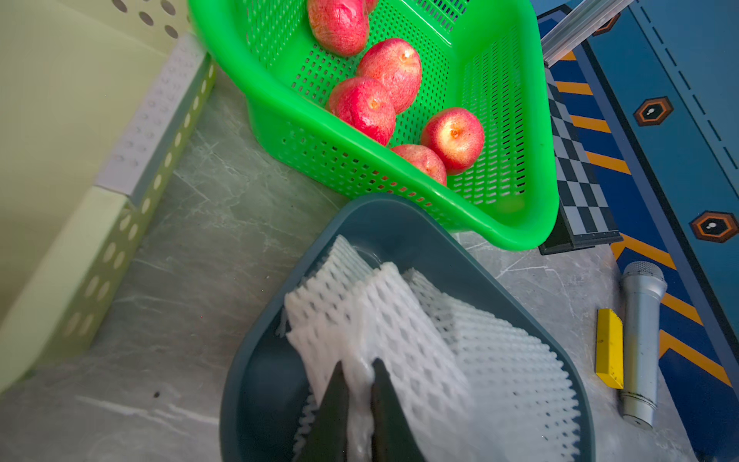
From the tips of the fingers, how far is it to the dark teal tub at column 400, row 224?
10.8 cm

